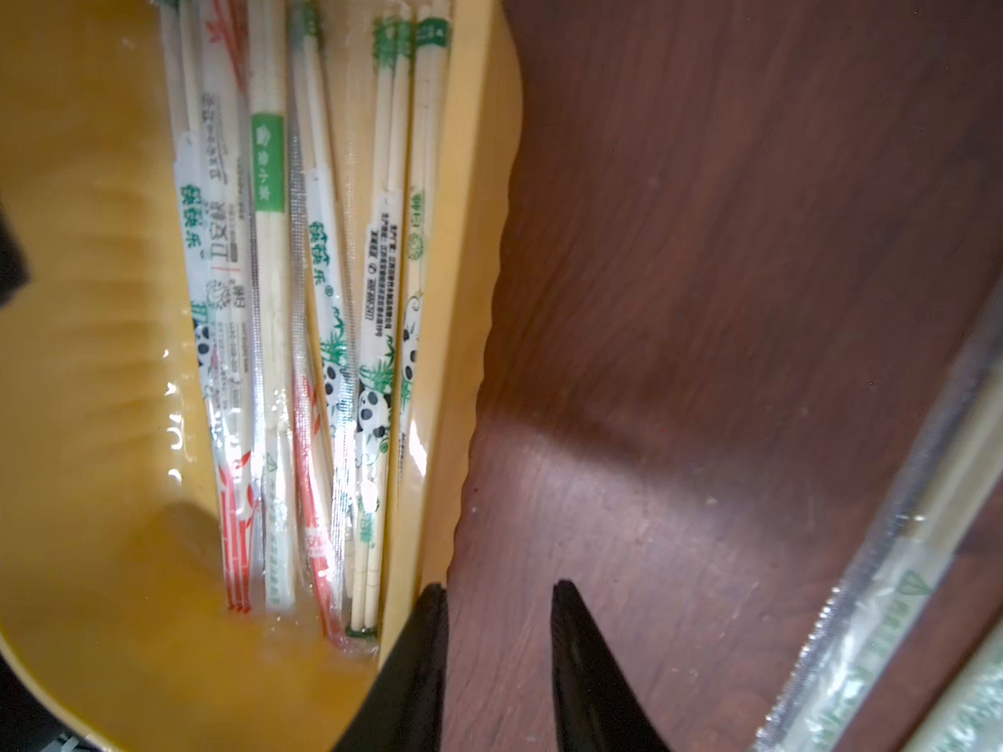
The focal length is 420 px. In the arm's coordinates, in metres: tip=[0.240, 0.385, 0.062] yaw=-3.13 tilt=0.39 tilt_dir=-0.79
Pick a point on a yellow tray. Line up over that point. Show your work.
Yellow tray: pixel (61, 393)
Spot straight below the gripper: (551, 504)
Offset right in the image ≈ -0.167 m
Offset up in the image ≈ 0.033 m
Image right, in the arm's axes = (cos(yaw), sin(yaw)) = (cos(-3.13), sin(-3.13)) = (-1.000, -0.012)
Image up, in the arm's axes = (-sin(yaw), cos(yaw)) = (0.012, -1.000)
Move = offset right · image right + offset up · image up = -0.167 · (-1.000, -0.012) + 0.033 · (0.012, -1.000) = (0.167, -0.031) m
Goal = tip + move = (0.240, 0.385) + (0.167, -0.031) = (0.407, 0.354) m
Length of the move = √(0.167² + (-0.031)²) = 0.170 m
Lined up to begin with (within 0.02 m)? 0.170 ≥ 0.02, so no
